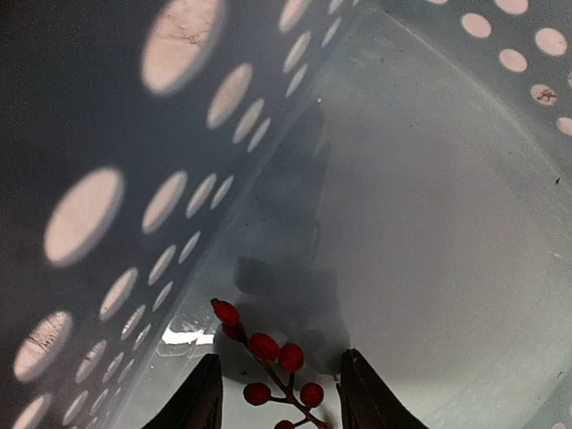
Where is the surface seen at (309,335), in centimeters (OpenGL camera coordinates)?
(1.0, -4.0, -9.5)

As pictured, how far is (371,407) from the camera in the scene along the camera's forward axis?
0.205ft

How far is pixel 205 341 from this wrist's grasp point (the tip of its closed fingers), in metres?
0.027

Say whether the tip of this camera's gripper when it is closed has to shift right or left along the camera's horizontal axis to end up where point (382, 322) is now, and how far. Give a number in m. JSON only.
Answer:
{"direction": "right", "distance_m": 0.034}

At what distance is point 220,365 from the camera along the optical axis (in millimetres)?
95

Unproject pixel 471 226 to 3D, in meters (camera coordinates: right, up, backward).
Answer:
(0.066, -0.005, -0.091)

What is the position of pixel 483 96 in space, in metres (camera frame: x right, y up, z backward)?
(0.069, 0.039, -0.082)

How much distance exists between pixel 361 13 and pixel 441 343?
11.8 cm

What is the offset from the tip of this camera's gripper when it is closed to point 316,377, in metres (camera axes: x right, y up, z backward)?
(0.012, -0.006, -0.004)

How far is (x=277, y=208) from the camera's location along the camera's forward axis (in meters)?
0.090

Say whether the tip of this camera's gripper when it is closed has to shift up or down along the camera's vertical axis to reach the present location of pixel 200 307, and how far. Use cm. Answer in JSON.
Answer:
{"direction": "up", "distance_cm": 2.1}

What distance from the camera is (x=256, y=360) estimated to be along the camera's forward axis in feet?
0.314

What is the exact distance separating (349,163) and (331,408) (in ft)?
0.294

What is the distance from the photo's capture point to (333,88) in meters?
0.085

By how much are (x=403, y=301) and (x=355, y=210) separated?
0.119 ft

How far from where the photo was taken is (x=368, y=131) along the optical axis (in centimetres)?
8.8

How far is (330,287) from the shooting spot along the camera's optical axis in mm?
94

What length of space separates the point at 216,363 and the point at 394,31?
118mm

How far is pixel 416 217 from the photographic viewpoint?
0.300 ft

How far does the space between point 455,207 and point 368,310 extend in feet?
0.147

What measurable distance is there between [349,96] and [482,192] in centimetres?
5.6

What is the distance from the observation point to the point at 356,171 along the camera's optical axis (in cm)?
8.9
